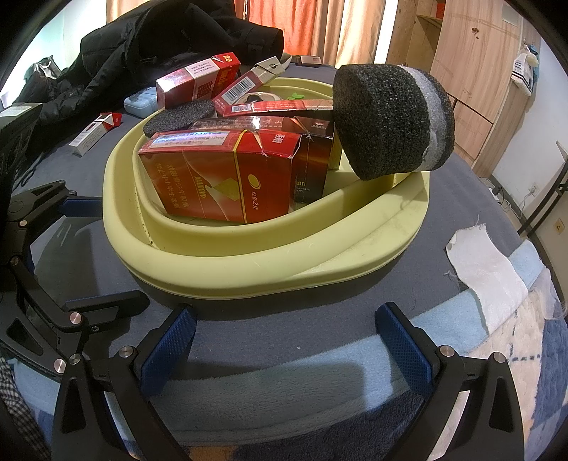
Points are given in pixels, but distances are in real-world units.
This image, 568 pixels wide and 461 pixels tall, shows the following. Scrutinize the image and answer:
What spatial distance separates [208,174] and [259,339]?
0.095m

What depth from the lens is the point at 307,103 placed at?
119 millimetres

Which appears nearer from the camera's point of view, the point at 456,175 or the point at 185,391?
the point at 185,391

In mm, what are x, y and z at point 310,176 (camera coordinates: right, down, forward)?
(16, -39, 124)

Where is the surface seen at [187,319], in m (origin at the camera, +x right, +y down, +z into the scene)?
(-0.048, 0.039, 0.100)

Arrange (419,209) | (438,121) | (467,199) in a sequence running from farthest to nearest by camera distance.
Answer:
(467,199) → (419,209) → (438,121)

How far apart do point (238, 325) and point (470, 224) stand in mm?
228

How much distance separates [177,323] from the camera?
0.090 meters

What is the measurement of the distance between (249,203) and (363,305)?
8.9 centimetres

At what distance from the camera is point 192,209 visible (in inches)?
5.65

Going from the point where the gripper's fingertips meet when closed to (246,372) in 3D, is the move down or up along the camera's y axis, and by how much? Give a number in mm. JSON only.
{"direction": "down", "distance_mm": 30}

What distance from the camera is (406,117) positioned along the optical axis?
7.2 cm

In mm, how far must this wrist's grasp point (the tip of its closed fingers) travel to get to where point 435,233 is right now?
137

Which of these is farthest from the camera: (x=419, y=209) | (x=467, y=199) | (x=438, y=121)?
(x=467, y=199)

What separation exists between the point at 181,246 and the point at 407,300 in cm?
14.0

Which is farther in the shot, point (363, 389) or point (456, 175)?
point (456, 175)

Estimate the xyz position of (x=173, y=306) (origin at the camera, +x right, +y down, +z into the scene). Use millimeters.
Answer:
(-65, 38, 115)

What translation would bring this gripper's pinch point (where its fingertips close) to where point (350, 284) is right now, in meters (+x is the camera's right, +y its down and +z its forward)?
(0.040, -0.010, 0.001)

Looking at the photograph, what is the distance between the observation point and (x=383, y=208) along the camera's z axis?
0.094 meters

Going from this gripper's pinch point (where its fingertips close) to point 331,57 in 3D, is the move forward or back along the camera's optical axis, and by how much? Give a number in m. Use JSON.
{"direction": "forward", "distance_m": 1.268}

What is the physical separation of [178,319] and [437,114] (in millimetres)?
155

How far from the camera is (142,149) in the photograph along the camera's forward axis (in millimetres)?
109

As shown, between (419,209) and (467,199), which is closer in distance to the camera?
(419,209)

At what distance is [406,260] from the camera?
0.140m

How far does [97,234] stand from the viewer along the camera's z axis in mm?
140

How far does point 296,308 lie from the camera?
121 millimetres

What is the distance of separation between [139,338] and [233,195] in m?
0.103
